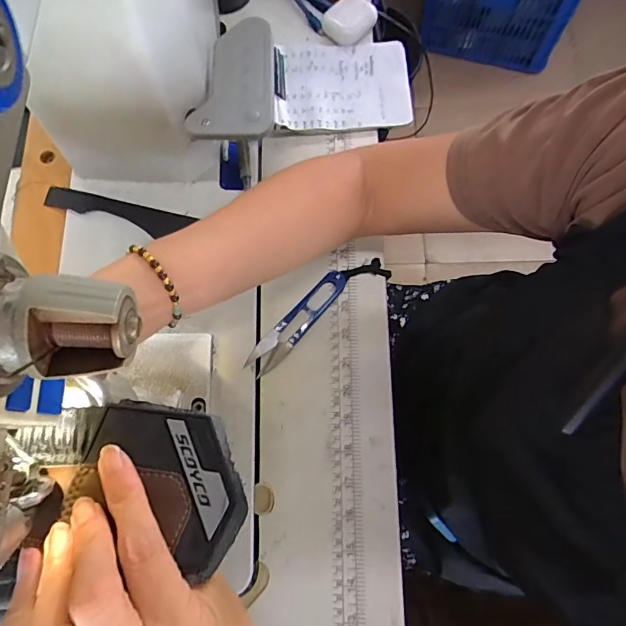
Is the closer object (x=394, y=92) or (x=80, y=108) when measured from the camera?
(x=80, y=108)

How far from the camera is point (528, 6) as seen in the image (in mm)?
1442

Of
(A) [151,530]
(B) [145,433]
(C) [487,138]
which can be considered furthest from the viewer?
(C) [487,138]

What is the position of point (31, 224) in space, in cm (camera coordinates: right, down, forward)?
(-27.1, -8.6, 43.1)

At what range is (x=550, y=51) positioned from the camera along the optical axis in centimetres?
157.1

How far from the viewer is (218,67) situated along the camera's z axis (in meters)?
0.365

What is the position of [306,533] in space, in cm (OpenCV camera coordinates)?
(-0.6, 18.2, 37.0)

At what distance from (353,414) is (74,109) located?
0.328m

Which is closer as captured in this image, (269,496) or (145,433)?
(145,433)

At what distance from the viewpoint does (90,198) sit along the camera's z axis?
42.7 centimetres

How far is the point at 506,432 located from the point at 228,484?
18.2 centimetres

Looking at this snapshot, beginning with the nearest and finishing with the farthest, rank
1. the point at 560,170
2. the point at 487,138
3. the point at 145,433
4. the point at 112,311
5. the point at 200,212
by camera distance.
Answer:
the point at 112,311 → the point at 145,433 → the point at 560,170 → the point at 487,138 → the point at 200,212

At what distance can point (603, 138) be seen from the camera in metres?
0.219

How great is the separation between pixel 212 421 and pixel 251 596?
23.5cm

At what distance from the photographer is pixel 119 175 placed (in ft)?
1.416

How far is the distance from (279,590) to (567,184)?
1.170 feet

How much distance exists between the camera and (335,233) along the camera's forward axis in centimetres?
33.7

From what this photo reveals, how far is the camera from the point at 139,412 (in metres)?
0.202

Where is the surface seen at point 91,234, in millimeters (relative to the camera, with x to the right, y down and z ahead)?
(-209, -74, 421)

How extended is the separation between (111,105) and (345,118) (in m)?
0.228

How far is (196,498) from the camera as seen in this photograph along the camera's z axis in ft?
0.653

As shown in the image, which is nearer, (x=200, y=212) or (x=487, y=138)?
(x=487, y=138)

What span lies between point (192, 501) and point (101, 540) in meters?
0.038
